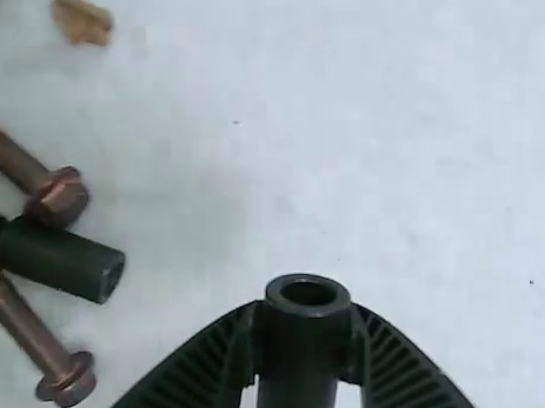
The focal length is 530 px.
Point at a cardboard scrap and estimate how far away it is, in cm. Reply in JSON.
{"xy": [81, 19], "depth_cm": 16.3}
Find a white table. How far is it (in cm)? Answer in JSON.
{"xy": [457, 146], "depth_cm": 17.1}
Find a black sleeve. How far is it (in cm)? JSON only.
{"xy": [304, 375], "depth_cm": 12.4}
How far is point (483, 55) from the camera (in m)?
0.17
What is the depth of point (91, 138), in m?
0.17
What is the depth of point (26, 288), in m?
0.18
